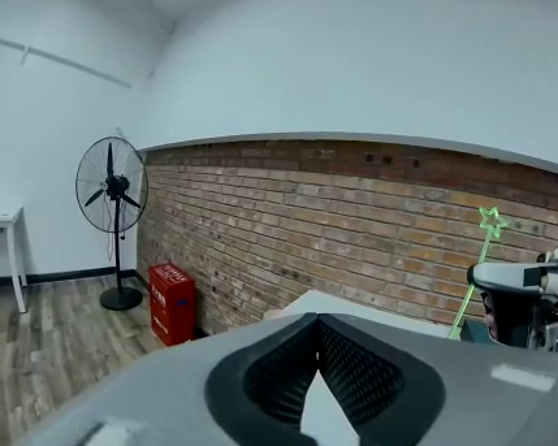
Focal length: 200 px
| depth of point 437,137 | 48.6 cm. |
| point 412,139 vs point 282,191 farther | Point 282,191. |
| distance from point 251,96 to point 282,191 | 53.2 cm. |
| point 150,212 farther than point 455,269 by | 132.3 cm. |
